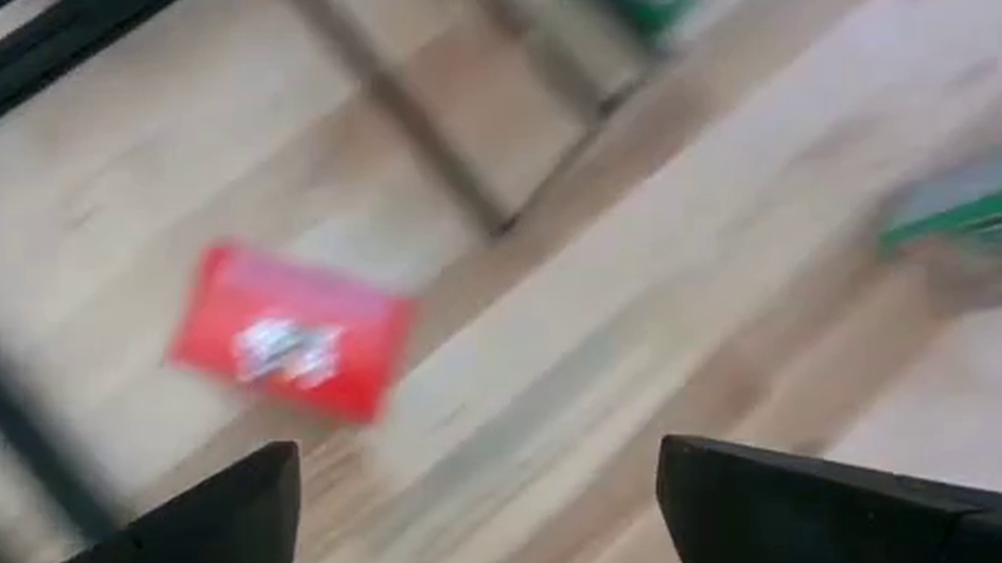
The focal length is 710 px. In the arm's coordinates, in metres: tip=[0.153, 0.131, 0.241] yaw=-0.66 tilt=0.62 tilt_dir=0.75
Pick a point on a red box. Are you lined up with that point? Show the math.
Red box: pixel (298, 331)
Spot straight below the gripper: (380, 518)
Error right in the image ~ -0.035 m
Error up in the image ~ 0.055 m
Image right, in the arm's axes = (cos(yaw), sin(yaw)) = (cos(-0.66), sin(-0.66)) = (0.790, -0.613)
Image up, in the arm's axes = (-sin(yaw), cos(yaw)) = (0.613, 0.790)
Move = error right * image right + error up * image up = -0.035 * (0.790, -0.613) + 0.055 * (0.613, 0.790) = (0.006, 0.065) m
Target = tip + move = (0.153, 0.131) + (0.006, 0.065) = (0.159, 0.196) m
Length of the move = sqrt(0.006**2 + 0.065**2) = 0.065 m
Lined up (within 0.02 m)? 0.065 >= 0.02, so no
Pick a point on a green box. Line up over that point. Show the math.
Green box: pixel (998, 222)
Spot straight below the gripper: (380, 518)
Error right in the image ~ 0.283 m
Error up in the image ~ 0.130 m
Image right, in the arm's axes = (cos(yaw), sin(yaw)) = (cos(-0.66), sin(-0.66)) = (0.790, -0.613)
Image up, in the arm's axes = (-sin(yaw), cos(yaw)) = (0.613, 0.790)
Move = error right * image right + error up * image up = 0.283 * (0.790, -0.613) + 0.130 * (0.613, 0.790) = (0.303, -0.071) m
Target = tip + move = (0.153, 0.131) + (0.303, -0.071) = (0.456, 0.060) m
Length of the move = sqrt(0.303**2 + (-0.071)**2) = 0.311 m
Lined up to begin with (within 0.02 m)? 0.311 >= 0.02, so no
